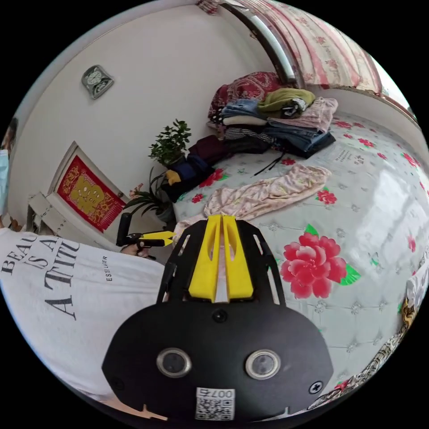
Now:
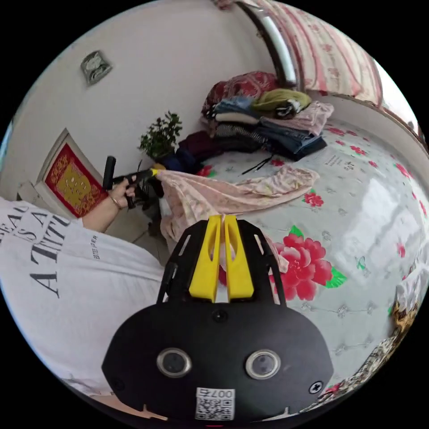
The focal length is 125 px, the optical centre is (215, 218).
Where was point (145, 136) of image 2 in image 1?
[156, 145]
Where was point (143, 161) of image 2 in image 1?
[154, 168]
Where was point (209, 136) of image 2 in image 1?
[218, 139]
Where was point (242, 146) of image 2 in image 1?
[252, 147]
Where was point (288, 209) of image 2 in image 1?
[302, 208]
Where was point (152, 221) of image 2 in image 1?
[166, 225]
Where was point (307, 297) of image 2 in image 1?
[322, 295]
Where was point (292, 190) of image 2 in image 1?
[305, 188]
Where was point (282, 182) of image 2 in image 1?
[295, 181]
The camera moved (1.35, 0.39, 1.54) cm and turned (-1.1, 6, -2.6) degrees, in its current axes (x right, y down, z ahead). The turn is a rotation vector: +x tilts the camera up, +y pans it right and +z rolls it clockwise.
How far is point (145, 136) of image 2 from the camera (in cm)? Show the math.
Same point in image 1: (156, 145)
Lens distortion: too large to triangulate
Depth by eye ≈ 107.8 cm
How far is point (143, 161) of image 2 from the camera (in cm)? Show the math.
Same point in image 1: (154, 168)
Lens distortion: too large to triangulate
Depth by eye ≈ 153.6 cm
